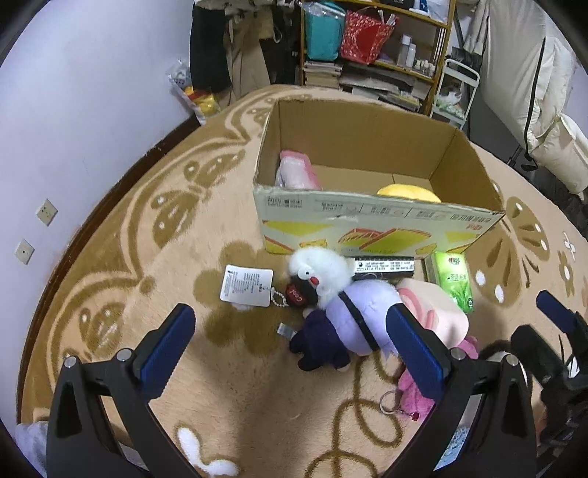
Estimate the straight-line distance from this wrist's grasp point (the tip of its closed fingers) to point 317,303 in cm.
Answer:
7.6

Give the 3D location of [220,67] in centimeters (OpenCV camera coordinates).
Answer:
(-33.3, -80.8, 80.1)

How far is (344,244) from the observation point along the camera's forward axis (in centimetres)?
21.8

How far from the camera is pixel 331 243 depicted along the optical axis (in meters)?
0.217

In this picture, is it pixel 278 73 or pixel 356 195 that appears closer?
pixel 356 195

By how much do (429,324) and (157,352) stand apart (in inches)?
7.05

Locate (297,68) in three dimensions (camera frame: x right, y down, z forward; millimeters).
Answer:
(35, -884, 930)

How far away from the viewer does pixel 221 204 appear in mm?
281

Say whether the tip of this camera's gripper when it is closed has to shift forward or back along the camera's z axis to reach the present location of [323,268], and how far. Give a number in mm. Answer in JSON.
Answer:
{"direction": "forward", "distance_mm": 65}

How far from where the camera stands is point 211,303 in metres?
0.215

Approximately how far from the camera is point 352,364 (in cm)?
18.7

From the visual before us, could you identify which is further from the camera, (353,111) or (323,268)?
(353,111)

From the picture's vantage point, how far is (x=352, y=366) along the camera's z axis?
0.187m

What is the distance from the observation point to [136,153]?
89.6 centimetres

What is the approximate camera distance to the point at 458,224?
170 mm

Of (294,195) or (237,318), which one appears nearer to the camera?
(294,195)

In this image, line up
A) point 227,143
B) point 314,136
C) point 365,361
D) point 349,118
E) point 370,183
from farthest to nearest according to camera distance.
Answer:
point 227,143 → point 370,183 → point 314,136 → point 349,118 → point 365,361

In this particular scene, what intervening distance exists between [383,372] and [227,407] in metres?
0.152

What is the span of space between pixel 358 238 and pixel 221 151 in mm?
283

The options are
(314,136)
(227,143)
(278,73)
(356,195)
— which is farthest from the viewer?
(278,73)

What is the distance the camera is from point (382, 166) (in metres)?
0.298

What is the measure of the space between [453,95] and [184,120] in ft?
4.820

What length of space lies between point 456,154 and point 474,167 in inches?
1.63

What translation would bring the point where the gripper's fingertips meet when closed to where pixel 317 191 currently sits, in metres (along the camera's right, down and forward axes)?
(0.018, -0.068, 0.021)

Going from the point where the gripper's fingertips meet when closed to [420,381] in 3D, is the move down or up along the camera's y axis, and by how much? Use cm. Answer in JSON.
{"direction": "down", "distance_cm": 2.2}

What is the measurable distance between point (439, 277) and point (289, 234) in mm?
167

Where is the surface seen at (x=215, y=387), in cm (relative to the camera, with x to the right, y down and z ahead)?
(-7.0, 13.7, 17.0)
